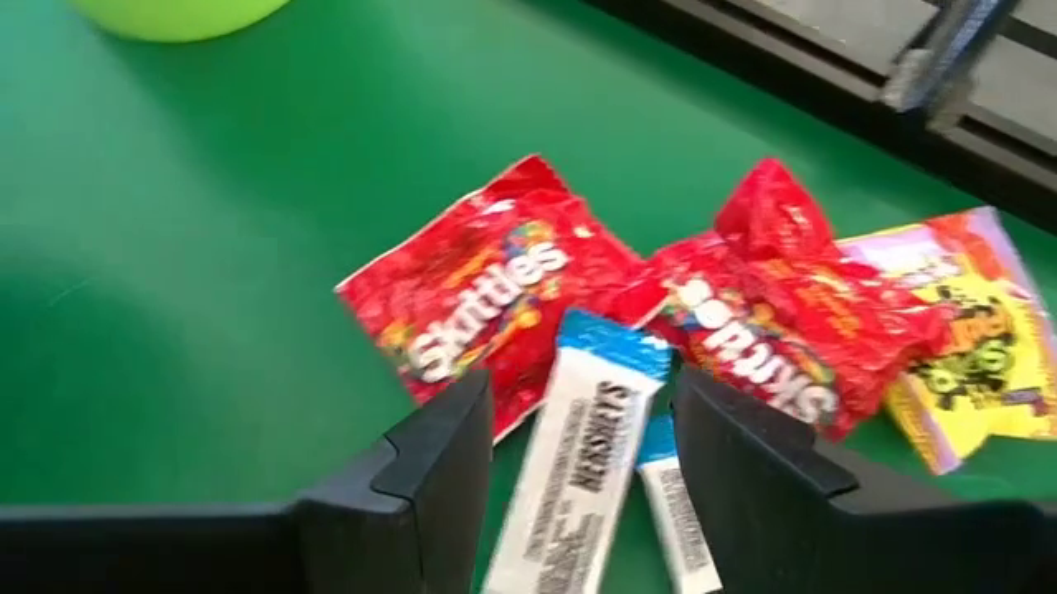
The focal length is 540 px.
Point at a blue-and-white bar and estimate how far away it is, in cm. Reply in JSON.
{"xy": [582, 433], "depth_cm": 15.3}
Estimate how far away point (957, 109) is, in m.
0.171
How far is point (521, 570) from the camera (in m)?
0.145
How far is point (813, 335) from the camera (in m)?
0.156
